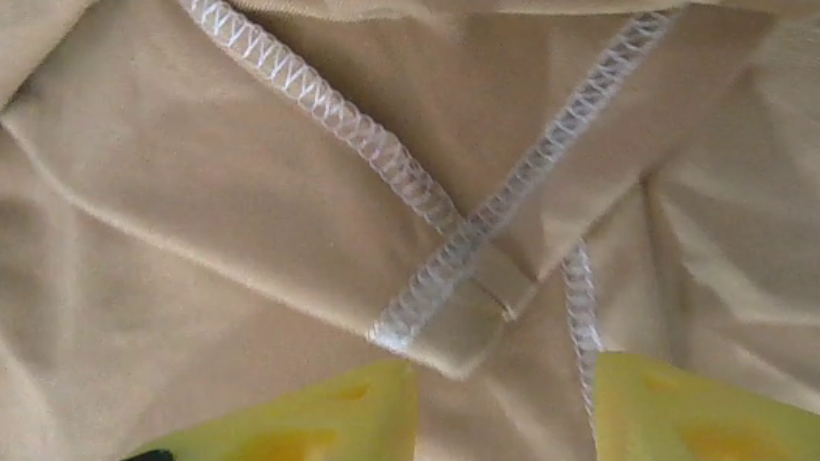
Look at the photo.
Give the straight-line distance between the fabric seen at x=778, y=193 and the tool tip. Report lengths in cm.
My estimate: 5.3 cm.

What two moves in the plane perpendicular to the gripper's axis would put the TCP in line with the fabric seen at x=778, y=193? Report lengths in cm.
It's 4.4 cm right and 2.5 cm up in the gripper's frame.

